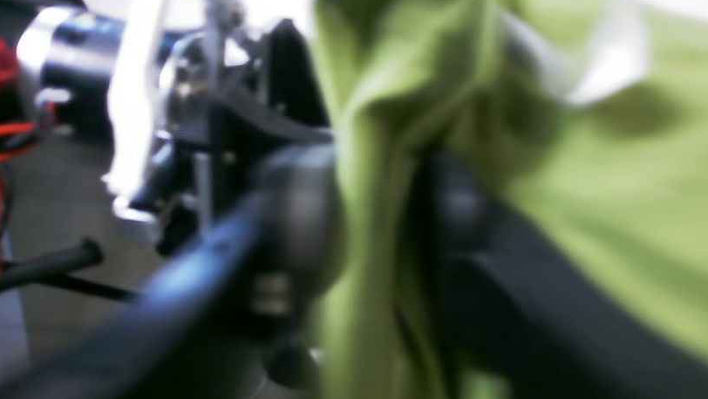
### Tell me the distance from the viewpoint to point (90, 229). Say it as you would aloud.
one thousand three hundred fifty-eight millimetres

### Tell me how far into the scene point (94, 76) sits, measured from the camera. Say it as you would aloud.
one hundred seventy-nine millimetres

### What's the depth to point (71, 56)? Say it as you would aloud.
one hundred eighty-one millimetres

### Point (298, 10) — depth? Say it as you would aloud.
three hundred six millimetres

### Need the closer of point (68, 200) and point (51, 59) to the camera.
point (51, 59)

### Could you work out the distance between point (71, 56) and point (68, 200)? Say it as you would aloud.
one thousand four hundred sixty-one millimetres

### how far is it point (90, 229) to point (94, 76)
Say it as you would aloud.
one thousand three hundred forty-five millimetres

